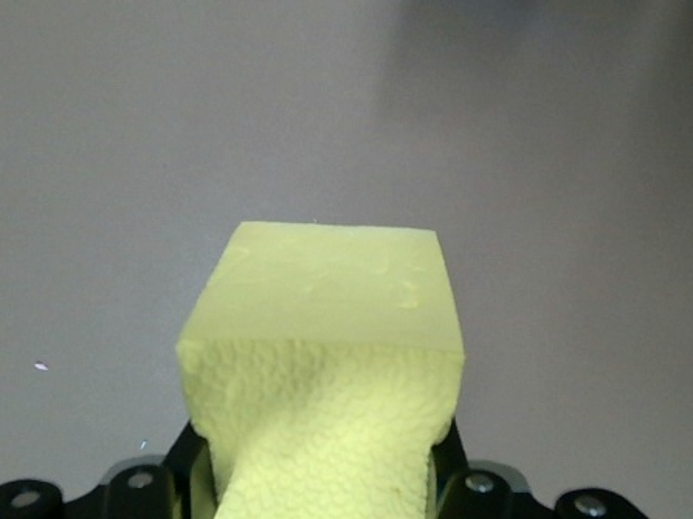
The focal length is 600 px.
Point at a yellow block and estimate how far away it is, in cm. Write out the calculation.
Pixel: (321, 355)
Opposite edges: (183, 383), (456, 395)
Size in pixels = √((456 - 183)² + (395 - 383)²) = 273 px
Physical size ≈ 5.9 cm
Depth = focal length × physical size / size in pixels = 600 × 5.9 / 273 = 13.0 cm
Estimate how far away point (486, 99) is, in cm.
36.3
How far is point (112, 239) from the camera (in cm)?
39.2
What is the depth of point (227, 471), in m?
0.141
